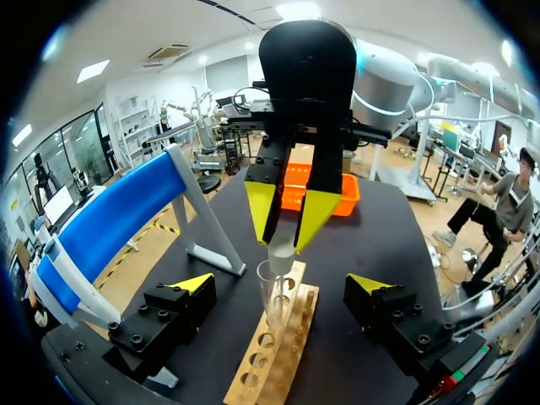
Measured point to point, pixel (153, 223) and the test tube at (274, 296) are 216.9 cm apart.
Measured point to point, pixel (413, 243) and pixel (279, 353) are 42.0 cm apart.
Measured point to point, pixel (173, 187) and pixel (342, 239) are 37.9 cm apart.
